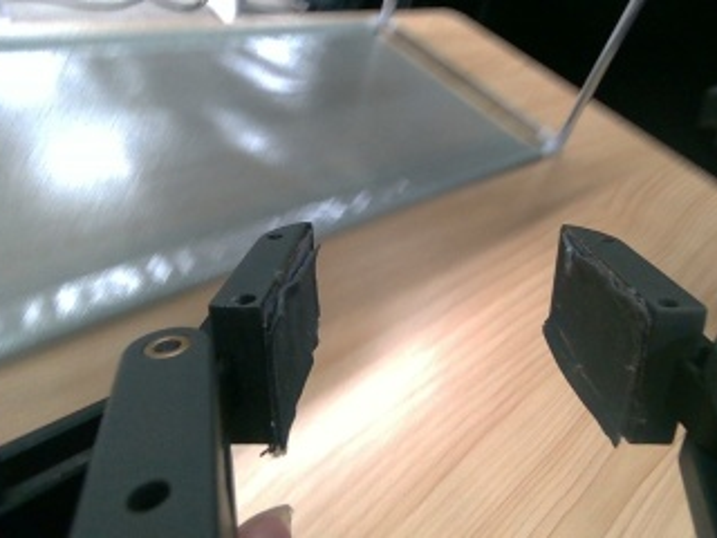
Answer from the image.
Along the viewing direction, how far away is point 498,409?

around 24.2 cm

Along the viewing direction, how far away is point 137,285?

around 24.9 cm

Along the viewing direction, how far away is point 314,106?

around 40.3 cm

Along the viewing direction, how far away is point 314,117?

around 39.1 cm

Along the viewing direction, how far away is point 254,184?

around 32.0 cm

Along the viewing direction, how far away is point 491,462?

around 22.1 cm

